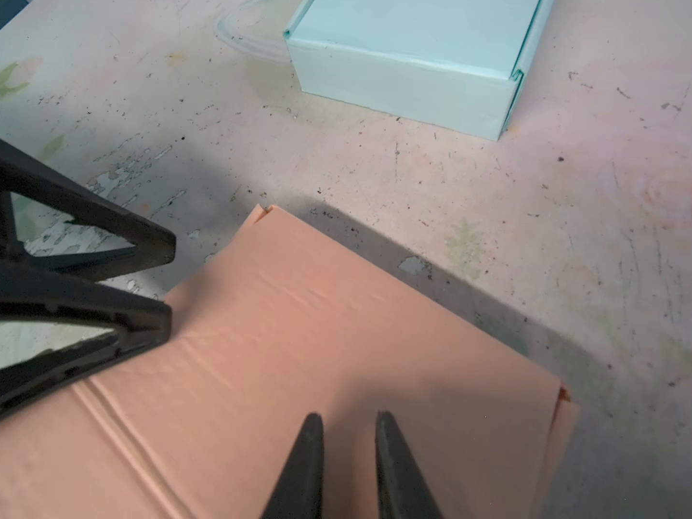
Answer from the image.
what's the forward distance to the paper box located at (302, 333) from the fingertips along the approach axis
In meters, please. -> 0.034 meters
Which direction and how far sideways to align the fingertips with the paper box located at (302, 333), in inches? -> left by 0.6 inches
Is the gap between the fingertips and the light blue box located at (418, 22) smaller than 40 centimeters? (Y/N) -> Y
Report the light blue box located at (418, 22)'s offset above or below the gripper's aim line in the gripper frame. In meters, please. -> up by 0.111 meters
